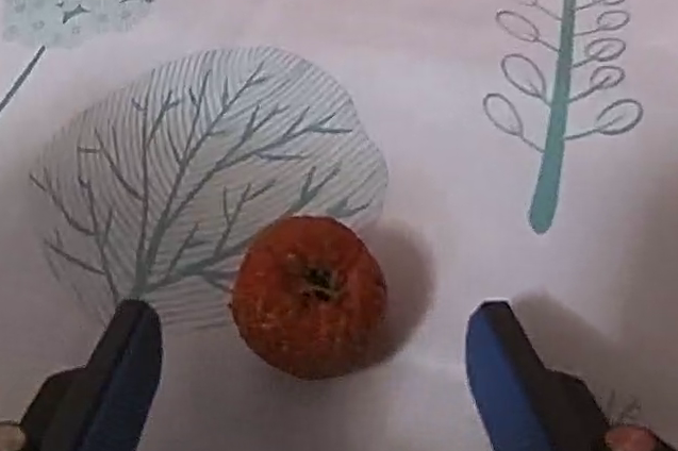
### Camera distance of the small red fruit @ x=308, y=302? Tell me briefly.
The camera sees the small red fruit @ x=308, y=302 at a depth of 116 mm.

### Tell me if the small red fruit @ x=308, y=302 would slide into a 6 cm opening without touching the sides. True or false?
true

